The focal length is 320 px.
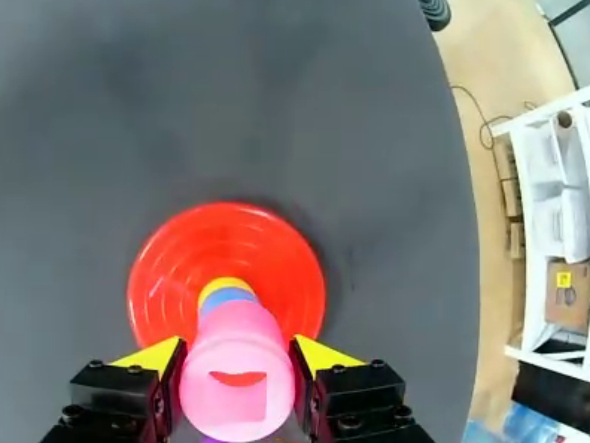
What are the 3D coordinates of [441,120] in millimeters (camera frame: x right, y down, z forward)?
(178, -119, 335)

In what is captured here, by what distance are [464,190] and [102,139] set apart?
1.283ft

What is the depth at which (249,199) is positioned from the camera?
0.277 metres

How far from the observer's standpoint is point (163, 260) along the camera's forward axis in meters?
0.234

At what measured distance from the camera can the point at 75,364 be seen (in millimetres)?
225

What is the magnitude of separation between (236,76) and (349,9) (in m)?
0.177

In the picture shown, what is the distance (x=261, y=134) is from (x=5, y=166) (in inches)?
10.76

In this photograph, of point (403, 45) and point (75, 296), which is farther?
point (403, 45)

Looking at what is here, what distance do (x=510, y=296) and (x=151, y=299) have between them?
5.295ft

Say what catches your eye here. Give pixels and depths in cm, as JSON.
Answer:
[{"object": "pink cylinder", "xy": [234, 391], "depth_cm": 7.2}]

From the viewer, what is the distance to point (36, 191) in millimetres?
228

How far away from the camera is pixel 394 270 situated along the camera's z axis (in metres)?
0.305

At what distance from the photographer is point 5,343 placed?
204mm

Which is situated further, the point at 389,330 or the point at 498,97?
the point at 498,97

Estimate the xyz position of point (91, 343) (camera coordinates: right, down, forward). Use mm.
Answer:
(-185, 115, 232)

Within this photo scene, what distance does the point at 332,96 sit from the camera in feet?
0.996

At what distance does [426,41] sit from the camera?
34.3cm
